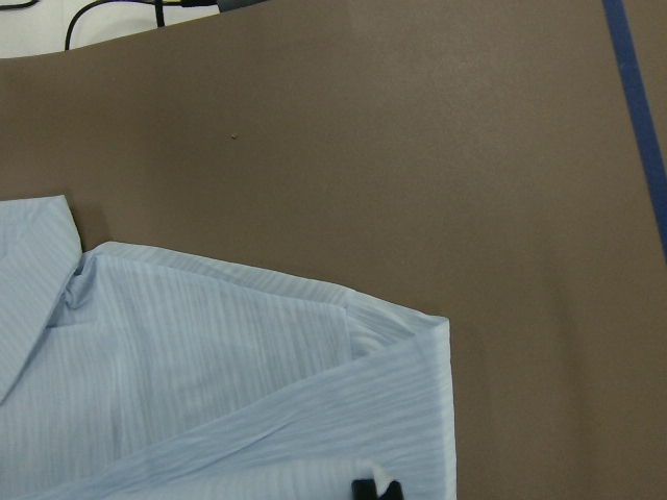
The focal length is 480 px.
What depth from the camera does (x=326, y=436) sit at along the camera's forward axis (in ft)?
0.801

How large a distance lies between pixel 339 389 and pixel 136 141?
18.6 cm

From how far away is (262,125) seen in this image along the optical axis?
27.8 cm

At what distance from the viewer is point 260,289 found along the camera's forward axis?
0.860ft

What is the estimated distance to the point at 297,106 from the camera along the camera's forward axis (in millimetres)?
276

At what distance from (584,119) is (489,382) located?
5.75 inches

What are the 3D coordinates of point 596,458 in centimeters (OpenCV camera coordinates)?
(12.5, 10.1, 23.0)

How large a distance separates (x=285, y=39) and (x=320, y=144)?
2.71 inches

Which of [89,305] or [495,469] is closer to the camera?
[495,469]

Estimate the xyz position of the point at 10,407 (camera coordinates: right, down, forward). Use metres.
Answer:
(-0.184, 0.091, 0.273)

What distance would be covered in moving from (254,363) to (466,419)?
0.112 m

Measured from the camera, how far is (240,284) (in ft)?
0.867

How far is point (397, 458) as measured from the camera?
23.4cm

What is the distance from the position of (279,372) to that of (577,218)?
0.174 metres

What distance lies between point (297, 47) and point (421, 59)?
7.2 cm

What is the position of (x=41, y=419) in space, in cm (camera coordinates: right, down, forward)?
(-16.5, 9.6, 26.9)

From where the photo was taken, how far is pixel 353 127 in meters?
0.270

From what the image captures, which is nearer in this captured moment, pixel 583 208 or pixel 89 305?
pixel 583 208

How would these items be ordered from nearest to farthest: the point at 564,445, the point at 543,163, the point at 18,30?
the point at 564,445, the point at 543,163, the point at 18,30

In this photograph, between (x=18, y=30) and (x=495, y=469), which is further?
(x=18, y=30)

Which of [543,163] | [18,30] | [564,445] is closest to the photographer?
[564,445]

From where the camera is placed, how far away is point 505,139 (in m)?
0.257

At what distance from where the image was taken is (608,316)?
0.781 ft
